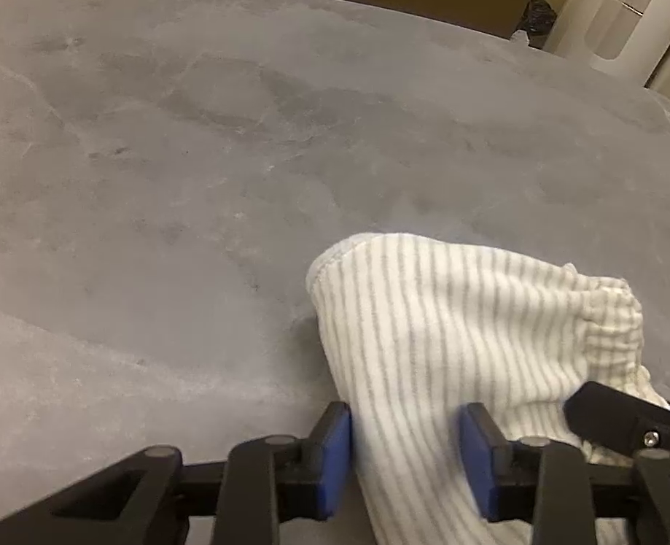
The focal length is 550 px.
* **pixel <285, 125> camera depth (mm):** 282
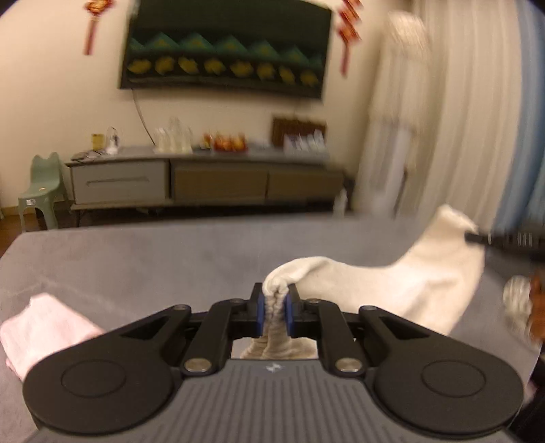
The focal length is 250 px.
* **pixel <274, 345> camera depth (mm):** 136
